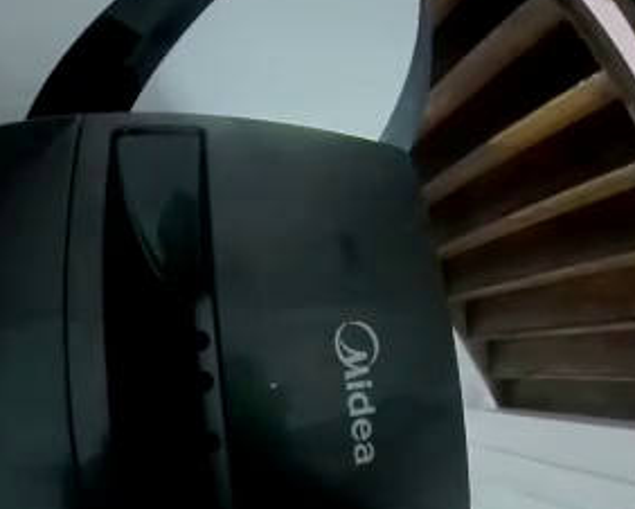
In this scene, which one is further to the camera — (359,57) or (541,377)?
(541,377)

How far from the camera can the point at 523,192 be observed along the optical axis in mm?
1349

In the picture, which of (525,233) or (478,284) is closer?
(525,233)

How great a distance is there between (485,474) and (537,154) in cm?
224.4

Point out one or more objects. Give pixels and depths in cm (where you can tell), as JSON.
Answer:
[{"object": "dark Midea panel", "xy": [307, 320]}, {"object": "wooden stairs", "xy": [550, 233], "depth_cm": 138.4}]

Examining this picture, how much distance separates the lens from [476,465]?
7.204 ft

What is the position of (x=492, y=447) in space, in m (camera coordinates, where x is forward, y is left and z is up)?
(1.813, -1.158, -1.161)

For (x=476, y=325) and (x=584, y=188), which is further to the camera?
(x=476, y=325)

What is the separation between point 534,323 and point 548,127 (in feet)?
3.062

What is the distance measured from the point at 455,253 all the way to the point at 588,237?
73.9 cm

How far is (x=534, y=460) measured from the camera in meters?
1.516

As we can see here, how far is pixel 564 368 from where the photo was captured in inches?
59.22

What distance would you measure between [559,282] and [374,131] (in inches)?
58.96

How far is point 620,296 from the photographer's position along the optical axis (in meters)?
1.179

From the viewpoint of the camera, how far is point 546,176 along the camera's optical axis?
1251 millimetres

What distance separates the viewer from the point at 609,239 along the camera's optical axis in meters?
1.131

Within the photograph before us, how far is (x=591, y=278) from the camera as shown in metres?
1.315

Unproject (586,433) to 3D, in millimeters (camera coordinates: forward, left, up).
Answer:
(1285, -1368, -778)
